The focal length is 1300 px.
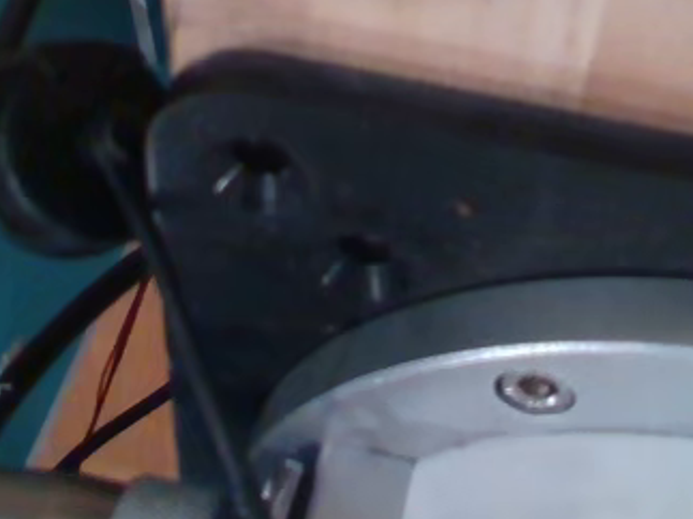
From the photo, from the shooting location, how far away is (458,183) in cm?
13.0

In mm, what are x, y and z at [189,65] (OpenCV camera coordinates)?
(-16, -20, 135)

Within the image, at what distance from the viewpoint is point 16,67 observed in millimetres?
145

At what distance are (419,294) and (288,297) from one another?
1.7 centimetres

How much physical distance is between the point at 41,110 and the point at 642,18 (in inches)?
2.63

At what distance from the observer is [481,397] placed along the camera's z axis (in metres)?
0.143

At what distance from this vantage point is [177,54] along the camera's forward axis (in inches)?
5.30

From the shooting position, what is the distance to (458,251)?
0.455ft

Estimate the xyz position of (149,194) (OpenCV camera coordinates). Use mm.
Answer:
(-22, -7, 147)

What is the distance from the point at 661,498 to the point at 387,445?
0.111 feet

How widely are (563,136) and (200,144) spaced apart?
3.8 cm

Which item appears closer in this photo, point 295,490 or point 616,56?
point 616,56

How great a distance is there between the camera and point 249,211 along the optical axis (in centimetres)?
14.3

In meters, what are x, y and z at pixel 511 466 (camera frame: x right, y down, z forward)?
(0.018, 0.022, 0.142)

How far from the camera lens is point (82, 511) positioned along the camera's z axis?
155 mm

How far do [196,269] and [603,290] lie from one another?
0.049 m

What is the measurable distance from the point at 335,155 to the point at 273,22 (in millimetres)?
15

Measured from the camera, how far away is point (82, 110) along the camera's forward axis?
5.75 inches

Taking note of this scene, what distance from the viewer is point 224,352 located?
167 millimetres
